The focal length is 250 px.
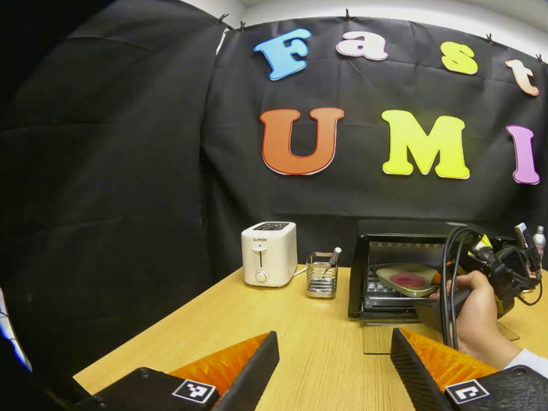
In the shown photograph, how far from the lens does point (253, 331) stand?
1.229 feet

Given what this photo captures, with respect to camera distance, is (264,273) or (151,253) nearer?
(264,273)

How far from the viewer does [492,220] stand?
59.3 centimetres

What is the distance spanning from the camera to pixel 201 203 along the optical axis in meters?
0.854

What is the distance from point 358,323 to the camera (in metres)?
0.373

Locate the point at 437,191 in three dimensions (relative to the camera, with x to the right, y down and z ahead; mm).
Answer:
(550, -72, 681)

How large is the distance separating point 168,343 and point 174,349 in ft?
0.080

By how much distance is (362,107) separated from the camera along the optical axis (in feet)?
2.518

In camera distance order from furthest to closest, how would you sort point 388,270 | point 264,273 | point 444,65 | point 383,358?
point 444,65 > point 264,273 > point 388,270 > point 383,358

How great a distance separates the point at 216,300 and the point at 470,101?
1159mm

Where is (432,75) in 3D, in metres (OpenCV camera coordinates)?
(0.581, -0.646, 0.691)

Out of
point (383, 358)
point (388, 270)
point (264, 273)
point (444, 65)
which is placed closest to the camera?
point (383, 358)

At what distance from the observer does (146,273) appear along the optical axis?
2.178ft

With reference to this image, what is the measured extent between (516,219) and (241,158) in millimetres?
1069

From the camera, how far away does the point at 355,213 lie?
760 mm

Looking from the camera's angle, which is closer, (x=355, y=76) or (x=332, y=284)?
(x=332, y=284)

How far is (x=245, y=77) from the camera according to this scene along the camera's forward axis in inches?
33.35

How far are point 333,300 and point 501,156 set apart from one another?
84.8 centimetres

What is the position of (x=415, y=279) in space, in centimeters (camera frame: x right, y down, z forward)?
(29.2, 17.5, 41.8)

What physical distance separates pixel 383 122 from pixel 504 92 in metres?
0.612

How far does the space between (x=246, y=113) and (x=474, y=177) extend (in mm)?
882

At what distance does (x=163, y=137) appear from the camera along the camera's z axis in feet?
2.290

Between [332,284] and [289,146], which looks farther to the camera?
[289,146]
